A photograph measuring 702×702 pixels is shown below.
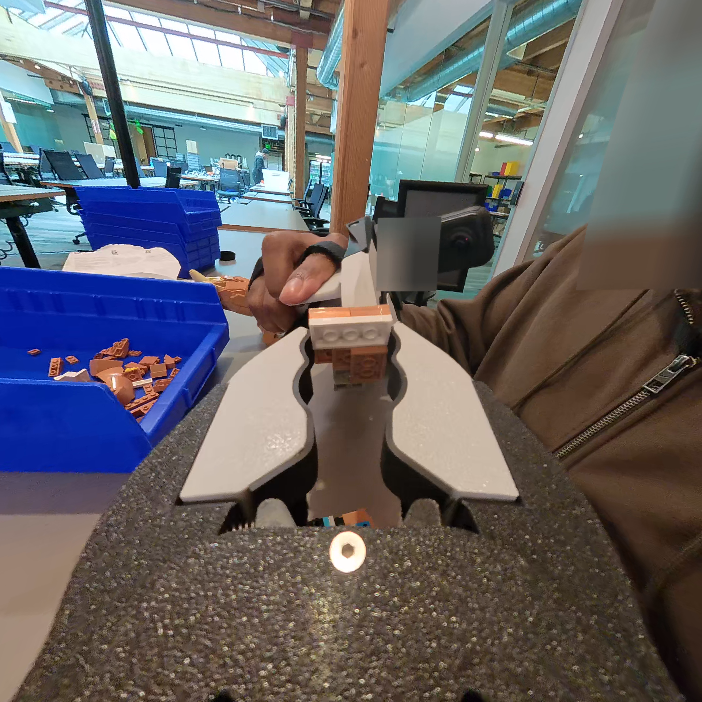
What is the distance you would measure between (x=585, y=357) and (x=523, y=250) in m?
2.18

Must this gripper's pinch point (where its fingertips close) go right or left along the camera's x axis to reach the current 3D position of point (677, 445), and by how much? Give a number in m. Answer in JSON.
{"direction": "right", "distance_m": 0.217}

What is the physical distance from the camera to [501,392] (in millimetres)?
334

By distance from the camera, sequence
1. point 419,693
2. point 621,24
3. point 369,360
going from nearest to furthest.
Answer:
point 419,693, point 369,360, point 621,24

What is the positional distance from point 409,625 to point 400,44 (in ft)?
18.97

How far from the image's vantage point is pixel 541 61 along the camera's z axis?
391.1 cm

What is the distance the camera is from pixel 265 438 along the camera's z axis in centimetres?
7.5

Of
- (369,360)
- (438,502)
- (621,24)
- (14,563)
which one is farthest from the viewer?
(621,24)

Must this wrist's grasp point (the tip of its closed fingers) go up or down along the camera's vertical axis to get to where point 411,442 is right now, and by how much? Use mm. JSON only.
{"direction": "down", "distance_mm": 32}

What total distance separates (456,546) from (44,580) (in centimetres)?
26.2

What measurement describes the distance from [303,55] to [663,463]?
657.9 cm

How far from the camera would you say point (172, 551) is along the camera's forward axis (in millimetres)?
53

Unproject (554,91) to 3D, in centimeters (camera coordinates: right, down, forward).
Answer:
(123.4, -157.3, 178.6)

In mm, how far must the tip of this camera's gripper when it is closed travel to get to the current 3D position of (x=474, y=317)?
335

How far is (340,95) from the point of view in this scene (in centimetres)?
151.5

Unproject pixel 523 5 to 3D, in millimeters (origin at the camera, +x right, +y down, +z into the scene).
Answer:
(1618, -3252, 2770)

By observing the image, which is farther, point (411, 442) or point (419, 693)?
point (411, 442)

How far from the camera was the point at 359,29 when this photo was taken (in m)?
1.32

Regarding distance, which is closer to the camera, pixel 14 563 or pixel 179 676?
pixel 179 676

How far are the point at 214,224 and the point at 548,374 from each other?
1.01 metres

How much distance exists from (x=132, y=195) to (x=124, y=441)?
33.11 inches

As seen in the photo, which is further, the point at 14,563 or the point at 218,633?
the point at 14,563

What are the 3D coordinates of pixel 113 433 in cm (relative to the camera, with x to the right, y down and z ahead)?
(-17.1, 6.0, 21.3)

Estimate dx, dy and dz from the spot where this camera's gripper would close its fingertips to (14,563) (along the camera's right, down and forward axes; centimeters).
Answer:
(-20.9, 14.2, 4.0)

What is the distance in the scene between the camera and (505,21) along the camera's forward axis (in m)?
2.27

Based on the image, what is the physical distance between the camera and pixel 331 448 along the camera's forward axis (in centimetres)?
29.1

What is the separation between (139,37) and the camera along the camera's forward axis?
4789mm
